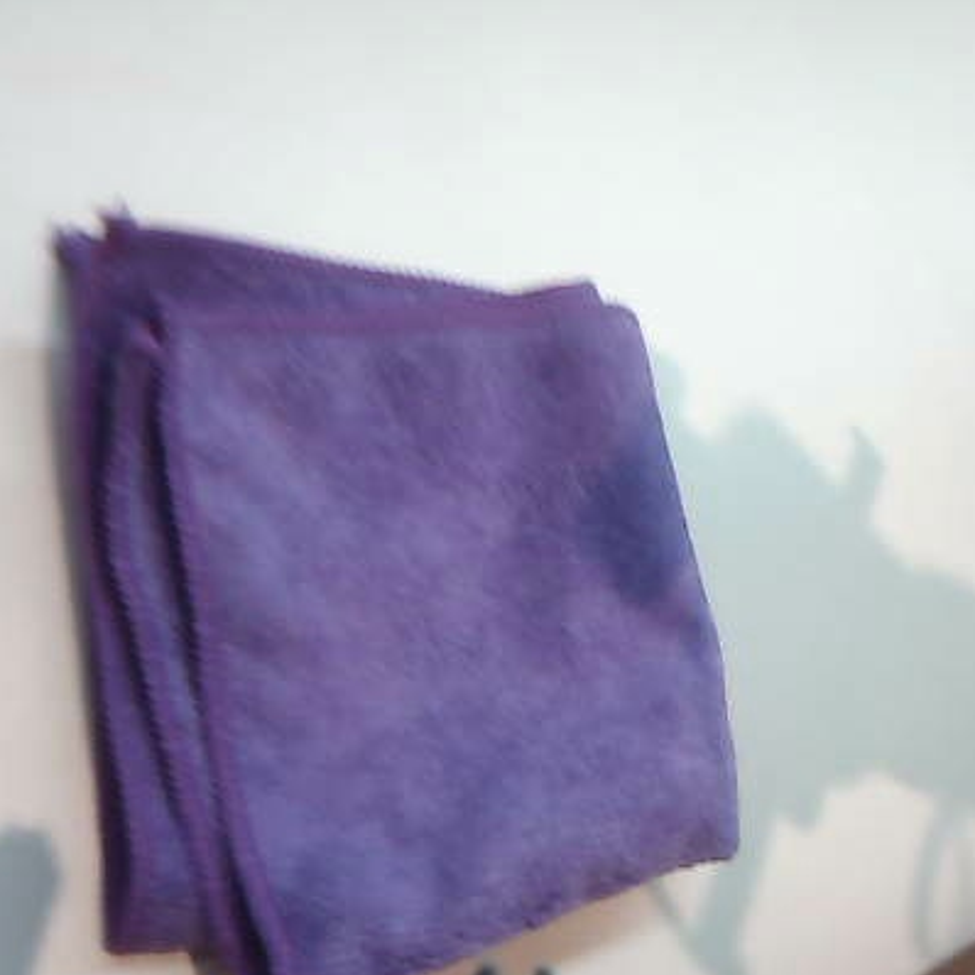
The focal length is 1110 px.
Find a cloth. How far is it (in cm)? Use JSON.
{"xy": [407, 684], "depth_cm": 25.2}
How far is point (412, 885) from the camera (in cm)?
22.4
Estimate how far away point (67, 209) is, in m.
0.235
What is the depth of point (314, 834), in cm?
22.7
